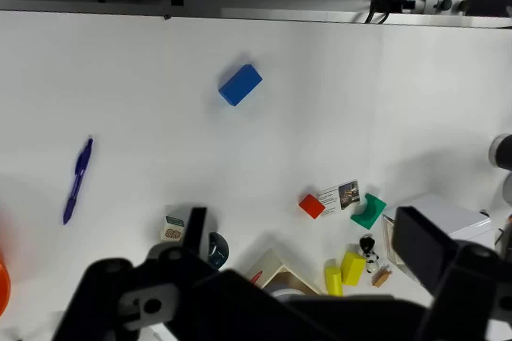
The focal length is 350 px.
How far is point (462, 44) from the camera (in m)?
0.638
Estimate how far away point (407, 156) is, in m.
0.673
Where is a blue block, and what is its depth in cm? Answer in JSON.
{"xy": [247, 78], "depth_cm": 52.9}
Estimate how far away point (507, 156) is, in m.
0.690
